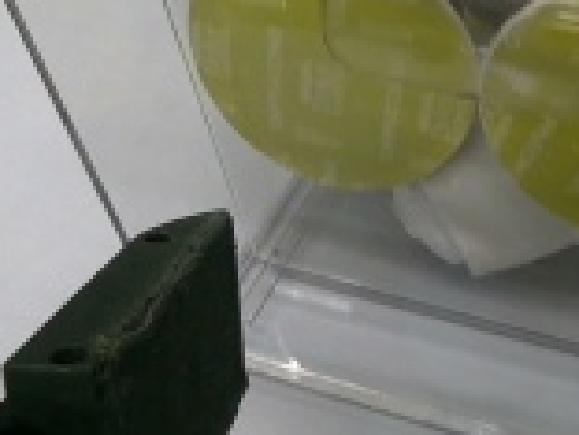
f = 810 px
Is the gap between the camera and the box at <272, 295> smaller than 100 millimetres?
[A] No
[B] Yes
A
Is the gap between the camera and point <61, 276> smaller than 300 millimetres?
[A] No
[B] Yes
B
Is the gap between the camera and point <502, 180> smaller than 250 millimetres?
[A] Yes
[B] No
A
